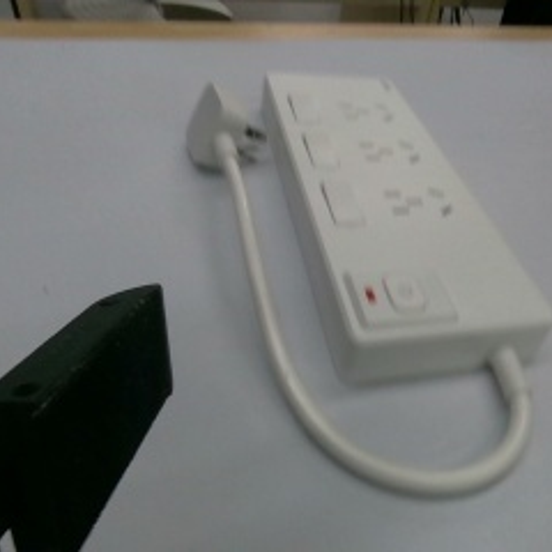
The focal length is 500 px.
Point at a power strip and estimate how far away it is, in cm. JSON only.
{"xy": [426, 295], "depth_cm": 19.0}
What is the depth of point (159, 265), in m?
0.214
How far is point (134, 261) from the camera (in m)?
0.213
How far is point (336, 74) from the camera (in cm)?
38.9
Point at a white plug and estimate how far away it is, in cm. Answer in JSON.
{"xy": [221, 118], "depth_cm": 24.8}
